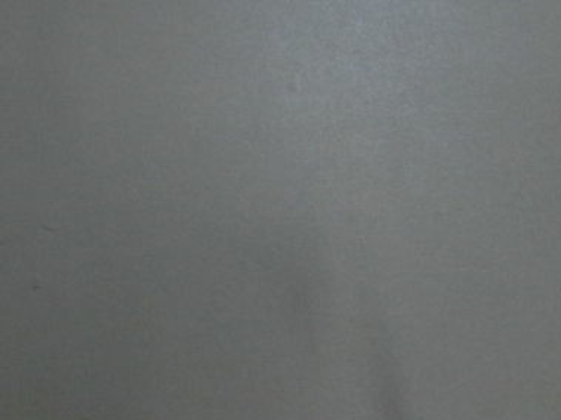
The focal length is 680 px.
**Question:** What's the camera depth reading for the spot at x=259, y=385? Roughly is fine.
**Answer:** 25 cm

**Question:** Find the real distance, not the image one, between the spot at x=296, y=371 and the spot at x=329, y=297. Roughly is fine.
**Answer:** 3 cm

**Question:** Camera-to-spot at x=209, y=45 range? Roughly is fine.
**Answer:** 27 cm

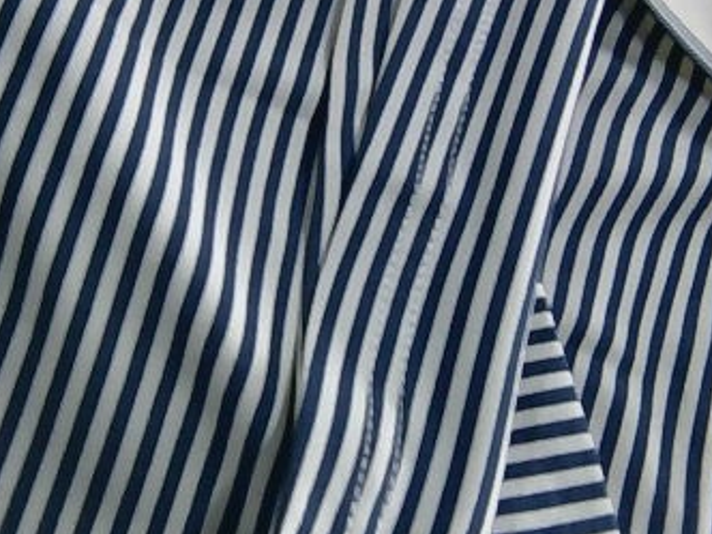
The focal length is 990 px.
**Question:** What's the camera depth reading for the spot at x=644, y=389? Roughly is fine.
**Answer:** 22 cm

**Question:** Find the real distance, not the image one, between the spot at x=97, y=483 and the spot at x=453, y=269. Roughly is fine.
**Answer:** 8 cm

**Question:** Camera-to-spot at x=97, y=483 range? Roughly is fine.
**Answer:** 18 cm

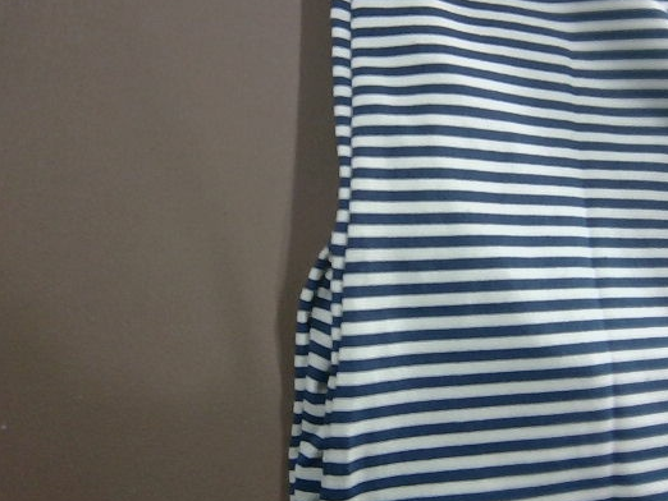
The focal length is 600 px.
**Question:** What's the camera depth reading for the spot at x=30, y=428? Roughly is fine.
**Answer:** 15 cm

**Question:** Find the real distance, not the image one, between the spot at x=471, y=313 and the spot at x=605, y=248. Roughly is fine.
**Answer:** 5 cm

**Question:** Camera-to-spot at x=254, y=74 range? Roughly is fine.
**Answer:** 18 cm

